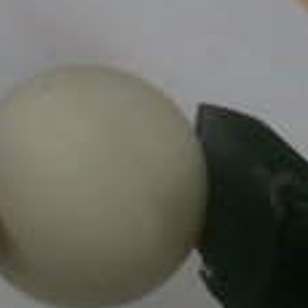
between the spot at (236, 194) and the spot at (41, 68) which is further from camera The spot at (41, 68)
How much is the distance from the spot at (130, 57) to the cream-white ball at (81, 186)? About 9.1 in
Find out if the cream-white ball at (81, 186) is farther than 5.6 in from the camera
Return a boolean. False
